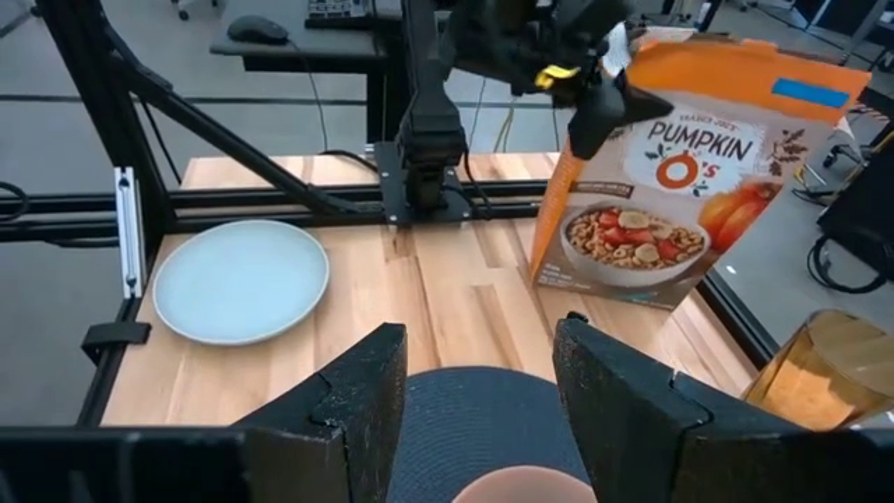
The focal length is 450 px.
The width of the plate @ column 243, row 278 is 19.7 cm.
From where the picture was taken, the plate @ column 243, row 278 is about 55.5 cm away.
